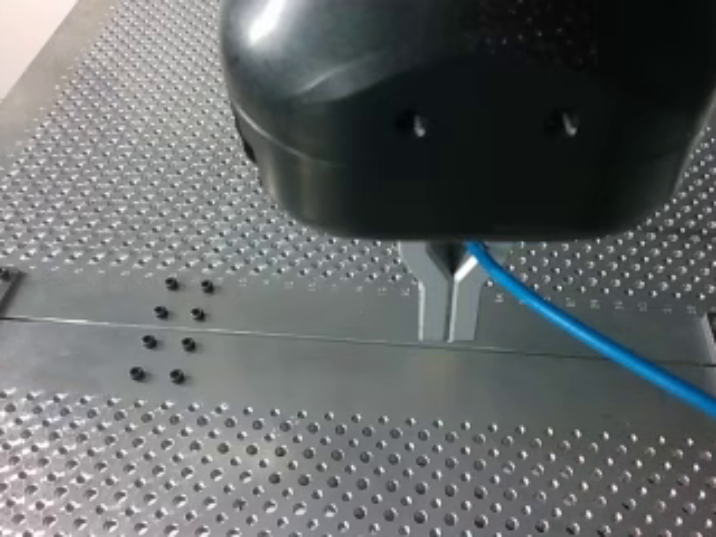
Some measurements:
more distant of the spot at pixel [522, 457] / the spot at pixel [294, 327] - the spot at pixel [294, 327]
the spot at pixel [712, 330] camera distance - 53.5 cm
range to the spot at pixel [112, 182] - 67.7 cm
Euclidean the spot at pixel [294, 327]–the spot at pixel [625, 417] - 26.4 cm
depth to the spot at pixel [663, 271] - 58.4 cm
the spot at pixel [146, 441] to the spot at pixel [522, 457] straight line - 26.6 cm
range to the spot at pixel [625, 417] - 48.9 cm
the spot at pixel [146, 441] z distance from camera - 48.7 cm
